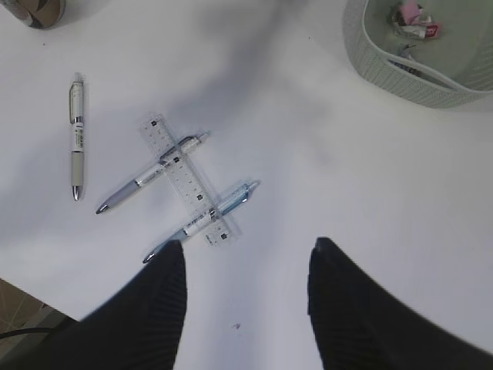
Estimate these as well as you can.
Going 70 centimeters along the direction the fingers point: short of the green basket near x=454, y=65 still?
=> No
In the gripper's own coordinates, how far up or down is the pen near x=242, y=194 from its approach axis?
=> Down 12.2 centimeters
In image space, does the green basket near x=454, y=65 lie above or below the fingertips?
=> Above
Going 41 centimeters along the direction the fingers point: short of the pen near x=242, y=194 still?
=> No
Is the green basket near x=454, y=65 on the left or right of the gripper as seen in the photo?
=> Right
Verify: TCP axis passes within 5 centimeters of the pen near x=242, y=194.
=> No
